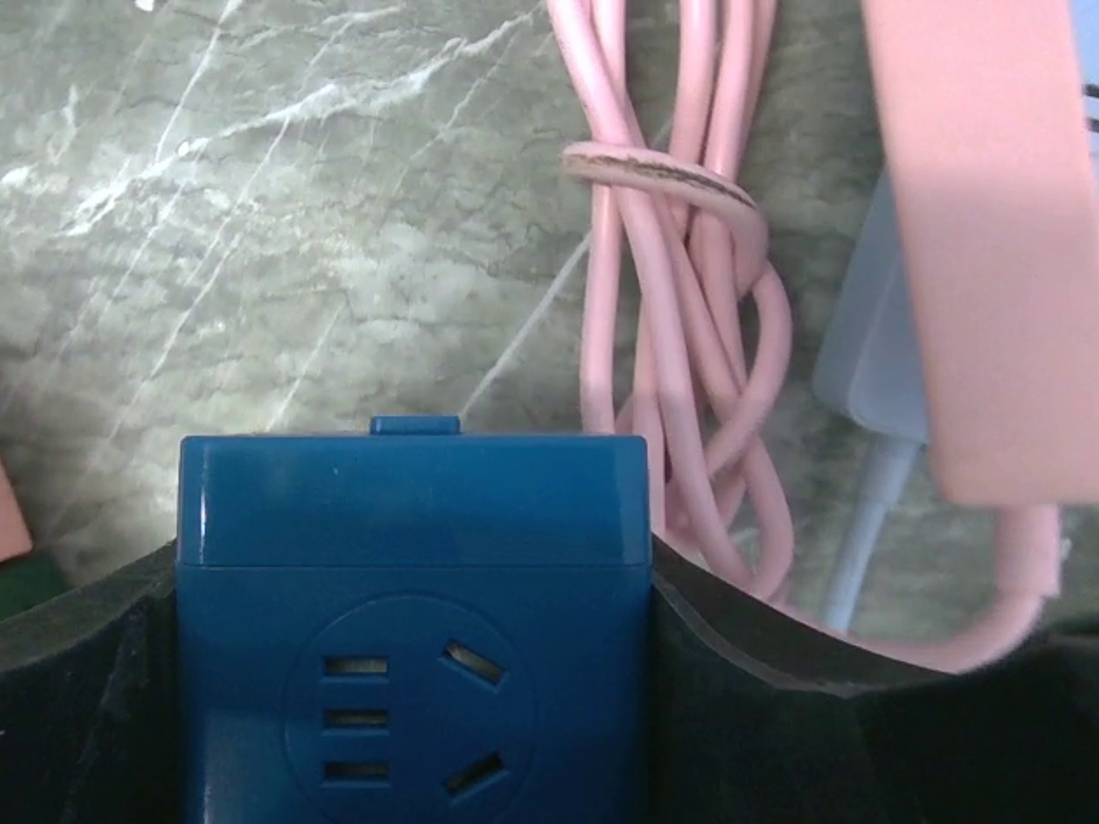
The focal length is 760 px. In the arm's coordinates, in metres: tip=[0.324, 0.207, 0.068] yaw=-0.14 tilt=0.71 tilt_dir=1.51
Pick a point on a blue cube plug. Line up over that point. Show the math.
Blue cube plug: at (415, 558)
Going straight down, the gripper lands at: (453, 449)
Gap right in the picture ~ 0.005 m (measured in the arm's xy plane; from this camera angle, the point appears left of the landing spot)
Gap up in the picture ~ 0.009 m (measured in the arm's xy plane; from this camera angle, the point appears below the landing spot)
Picture right, in the arm's axes = (cos(yaw), sin(yaw)) = (cos(-0.14), sin(-0.14)) = (0.990, -0.140)
Picture up, in the arm's axes = (-sin(yaw), cos(yaw)) = (0.140, 0.990)
Move = gap right * picture right + gap up * picture up = 0.005 * (0.990, -0.140) + 0.009 * (0.140, 0.990) = (0.006, 0.008) m
Target = tip + move = (0.324, 0.207) + (0.006, 0.008) = (0.330, 0.215) m
Distance to move = sqrt(0.006**2 + 0.008**2) = 0.010 m
Lined up before the move (within 0.02 m)? 0.010 < 0.02, so yes
